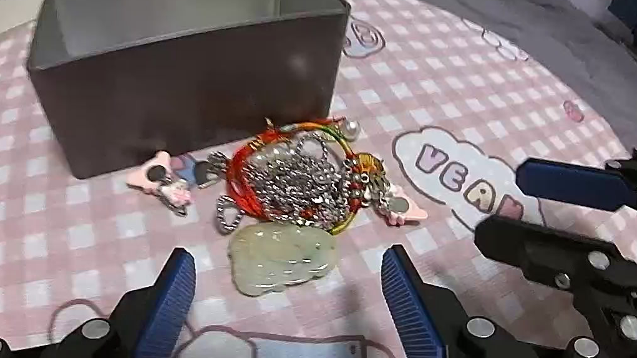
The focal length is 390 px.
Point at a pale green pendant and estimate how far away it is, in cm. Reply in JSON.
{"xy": [283, 258], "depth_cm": 14.8}
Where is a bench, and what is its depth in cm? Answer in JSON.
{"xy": [5, 270], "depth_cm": 13.1}
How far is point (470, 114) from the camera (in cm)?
22.8
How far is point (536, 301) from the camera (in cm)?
14.5
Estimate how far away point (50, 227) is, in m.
0.149
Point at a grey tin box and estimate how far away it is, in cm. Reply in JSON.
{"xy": [186, 83], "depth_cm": 15.7}
